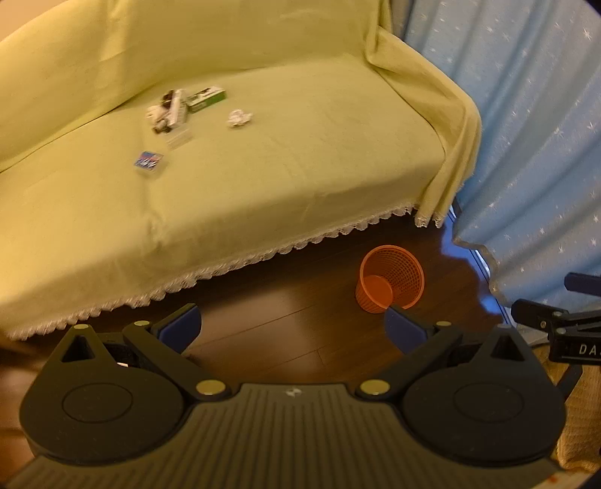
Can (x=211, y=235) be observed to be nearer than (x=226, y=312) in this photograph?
Yes

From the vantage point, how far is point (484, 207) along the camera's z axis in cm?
78.0

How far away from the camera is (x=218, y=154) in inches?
25.15

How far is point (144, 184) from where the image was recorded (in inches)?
23.71

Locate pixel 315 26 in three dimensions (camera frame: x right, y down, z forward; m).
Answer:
(0.079, -0.712, 0.735)

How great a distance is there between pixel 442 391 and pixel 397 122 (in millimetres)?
852

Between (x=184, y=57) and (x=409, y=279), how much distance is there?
98.4cm

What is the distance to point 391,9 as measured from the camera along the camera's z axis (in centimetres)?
74.6

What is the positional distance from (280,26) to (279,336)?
987mm

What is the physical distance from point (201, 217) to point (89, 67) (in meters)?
0.622

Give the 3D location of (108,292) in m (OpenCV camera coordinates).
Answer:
(-0.495, 0.143, 0.625)

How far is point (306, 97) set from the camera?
2.477 feet

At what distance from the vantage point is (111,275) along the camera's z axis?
0.574m

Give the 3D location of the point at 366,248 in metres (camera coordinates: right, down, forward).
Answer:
(0.270, 0.033, 0.986)

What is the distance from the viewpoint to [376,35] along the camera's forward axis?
79.1 centimetres

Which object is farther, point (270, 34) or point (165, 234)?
point (270, 34)

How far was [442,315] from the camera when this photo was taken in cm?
89.8

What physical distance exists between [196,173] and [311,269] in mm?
504

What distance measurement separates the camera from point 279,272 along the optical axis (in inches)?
36.46

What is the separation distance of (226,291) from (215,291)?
0.038 m

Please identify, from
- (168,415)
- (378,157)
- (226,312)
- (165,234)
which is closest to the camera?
(168,415)

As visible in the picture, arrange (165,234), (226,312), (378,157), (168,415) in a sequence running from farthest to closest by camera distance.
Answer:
(226,312) > (378,157) > (165,234) > (168,415)

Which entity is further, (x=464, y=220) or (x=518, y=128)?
(x=464, y=220)
